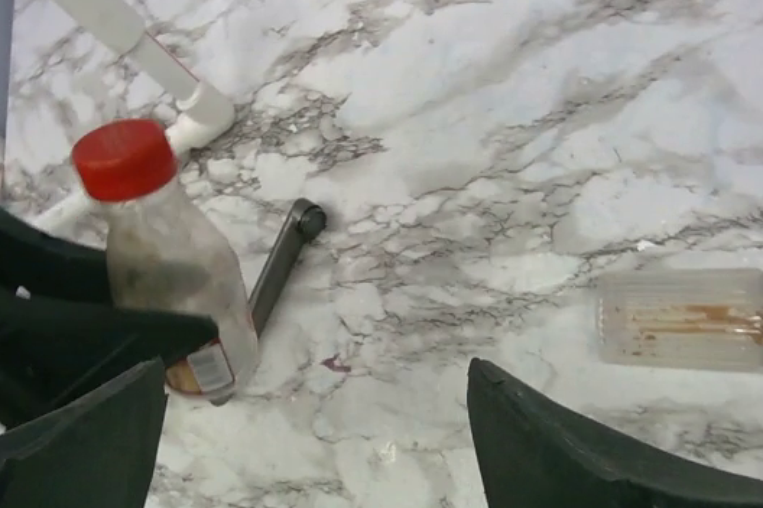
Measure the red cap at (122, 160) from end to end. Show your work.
True size ≈ 3.6 cm
Opposite edges: (83, 178), (166, 141)
Apparent size = √((166 − 83)² + (178 − 141)²) = 91 px
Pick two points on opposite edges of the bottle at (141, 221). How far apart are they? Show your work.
True size ≈ 14.4 cm
Opposite edges: (89, 132), (239, 388)
Apparent size = √((239 − 89)² + (388 − 132)²) = 297 px
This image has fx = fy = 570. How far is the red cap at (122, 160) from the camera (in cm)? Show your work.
Depth = focal length × true size / apparent size = 570 × 3.6 / 91 = 22.5 cm
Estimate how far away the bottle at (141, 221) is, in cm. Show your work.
Depth = focal length × true size / apparent size = 570 × 14.4 / 297 = 27.6 cm
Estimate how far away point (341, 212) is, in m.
0.447
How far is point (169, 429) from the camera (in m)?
0.551
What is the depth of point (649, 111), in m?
0.332
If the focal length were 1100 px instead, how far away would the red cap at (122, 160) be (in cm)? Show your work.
Depth = focal length × true size / apparent size = 1100 × 3.6 / 91 = 43.5 cm
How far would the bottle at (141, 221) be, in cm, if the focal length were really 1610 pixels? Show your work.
Depth = focal length × true size / apparent size = 1610 × 14.4 / 297 = 78.1 cm
